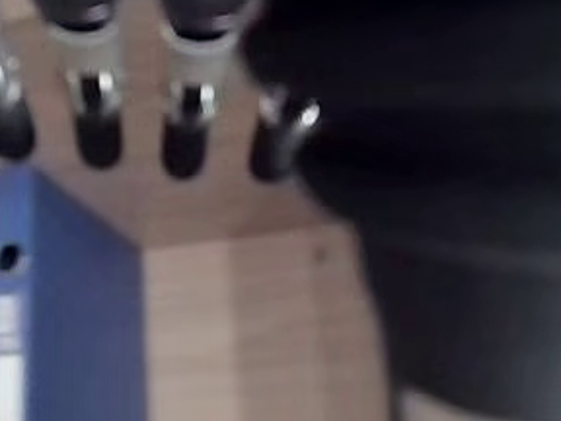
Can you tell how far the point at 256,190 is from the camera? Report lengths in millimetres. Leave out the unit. 474
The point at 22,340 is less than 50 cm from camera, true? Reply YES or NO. YES
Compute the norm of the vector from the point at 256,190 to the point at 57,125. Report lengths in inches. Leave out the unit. 6.7
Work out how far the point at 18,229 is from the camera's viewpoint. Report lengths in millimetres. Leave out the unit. 389
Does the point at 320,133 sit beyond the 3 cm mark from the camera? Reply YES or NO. YES
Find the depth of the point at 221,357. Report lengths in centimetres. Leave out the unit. 54.9
